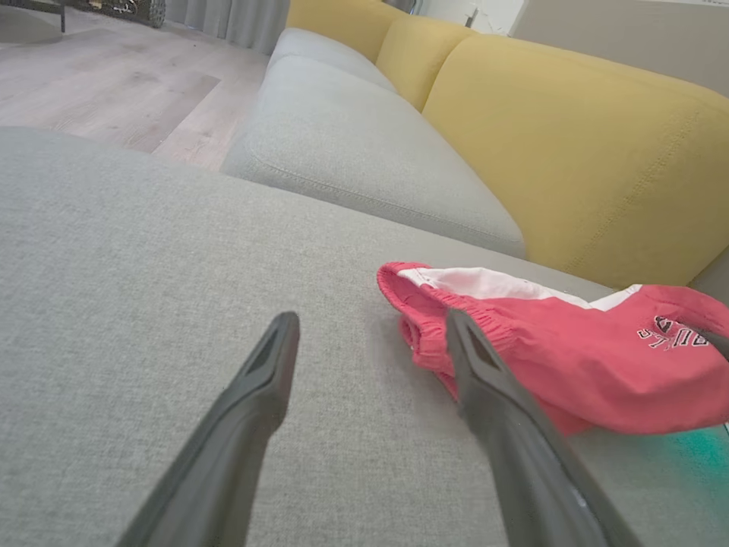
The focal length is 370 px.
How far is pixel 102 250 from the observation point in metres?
0.233

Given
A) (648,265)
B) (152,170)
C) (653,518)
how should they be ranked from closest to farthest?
(653,518) < (152,170) < (648,265)

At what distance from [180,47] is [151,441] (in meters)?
2.891

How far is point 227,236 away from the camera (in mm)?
287

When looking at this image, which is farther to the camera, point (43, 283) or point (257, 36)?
point (257, 36)

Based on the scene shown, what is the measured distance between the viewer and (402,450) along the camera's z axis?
0.190m

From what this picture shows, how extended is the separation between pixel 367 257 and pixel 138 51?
2.361 meters

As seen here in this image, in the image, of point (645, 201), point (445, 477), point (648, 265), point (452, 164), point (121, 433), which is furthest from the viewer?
point (452, 164)

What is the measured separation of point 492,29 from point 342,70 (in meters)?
0.873

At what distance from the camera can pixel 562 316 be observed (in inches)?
10.77

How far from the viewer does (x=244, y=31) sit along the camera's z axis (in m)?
3.135

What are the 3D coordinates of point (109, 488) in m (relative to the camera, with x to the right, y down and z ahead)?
(-0.098, 0.083, 0.137)

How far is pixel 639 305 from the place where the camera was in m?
0.324

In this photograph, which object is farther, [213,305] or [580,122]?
[580,122]

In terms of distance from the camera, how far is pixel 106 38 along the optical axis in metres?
1.976

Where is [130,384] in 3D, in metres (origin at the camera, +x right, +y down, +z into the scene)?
(-0.109, 0.052, 0.170)

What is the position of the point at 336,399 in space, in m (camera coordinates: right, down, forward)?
(-0.016, 0.069, 0.201)

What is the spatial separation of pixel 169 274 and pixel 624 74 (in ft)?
2.814

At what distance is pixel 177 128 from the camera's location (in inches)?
53.29

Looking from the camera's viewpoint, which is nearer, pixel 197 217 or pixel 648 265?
pixel 197 217

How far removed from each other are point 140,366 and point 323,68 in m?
1.277

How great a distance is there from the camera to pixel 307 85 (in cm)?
93.7

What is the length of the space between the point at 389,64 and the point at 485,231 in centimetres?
186.7
